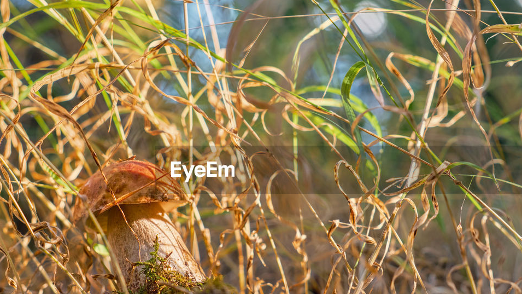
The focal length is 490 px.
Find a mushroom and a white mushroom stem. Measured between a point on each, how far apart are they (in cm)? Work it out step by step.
Mushroom: at (138, 216), depth ≈ 42.1 cm
White mushroom stem: at (144, 240), depth ≈ 41.3 cm
Difference in the image plane ≈ 2.1 cm
Depth difference = 42.1 - 41.3 = 0.8 cm
Distance = sqrt(difference in the image plane^2 + depth difference^2) = sqrt(2.1^2 + 0.8^2) = 2.2 cm
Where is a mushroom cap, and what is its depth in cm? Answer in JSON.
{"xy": [128, 188], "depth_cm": 39.3}
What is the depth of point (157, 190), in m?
0.404
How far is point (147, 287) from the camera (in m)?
0.387
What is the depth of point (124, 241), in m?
0.417
